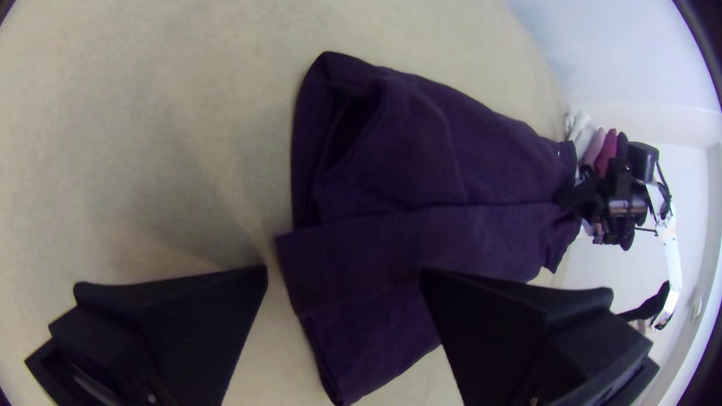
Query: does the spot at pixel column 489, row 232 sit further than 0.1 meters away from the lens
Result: Yes
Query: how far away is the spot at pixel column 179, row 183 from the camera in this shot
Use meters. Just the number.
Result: 0.093
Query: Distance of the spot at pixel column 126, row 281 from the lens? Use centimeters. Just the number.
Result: 8.1
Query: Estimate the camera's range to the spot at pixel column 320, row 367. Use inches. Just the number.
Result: 5.2
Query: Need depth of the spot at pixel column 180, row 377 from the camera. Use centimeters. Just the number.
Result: 4.6
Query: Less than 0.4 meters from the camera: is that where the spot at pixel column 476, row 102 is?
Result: Yes
